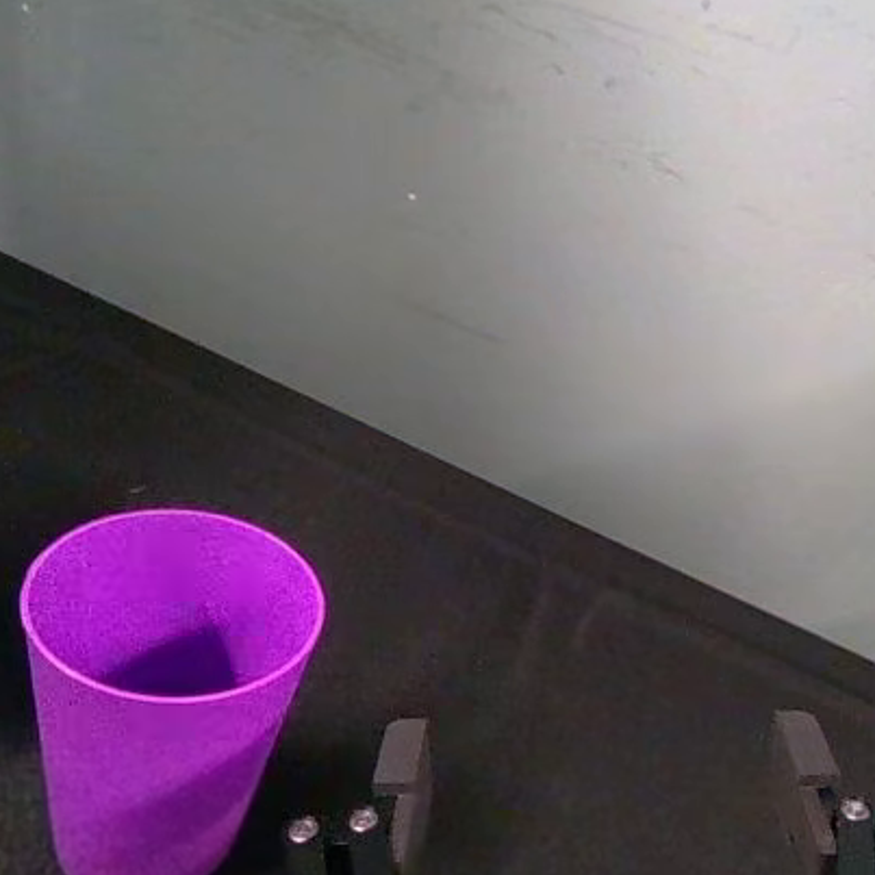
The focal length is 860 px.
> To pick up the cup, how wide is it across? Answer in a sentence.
My estimate is 5.6 cm.
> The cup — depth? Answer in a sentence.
I'd estimate 16.6 cm.
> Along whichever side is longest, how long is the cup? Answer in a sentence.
I make the cup about 10.0 cm.
